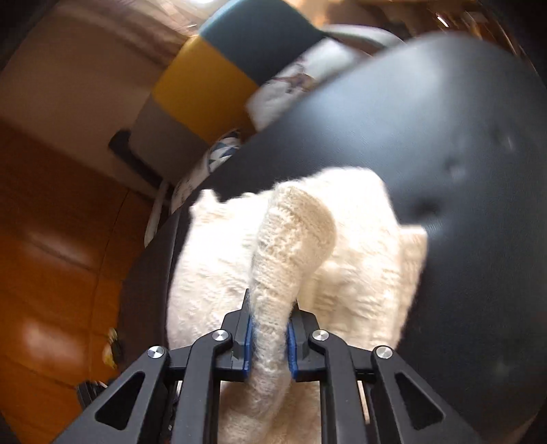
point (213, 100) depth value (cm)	74
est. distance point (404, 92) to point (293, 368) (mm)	399
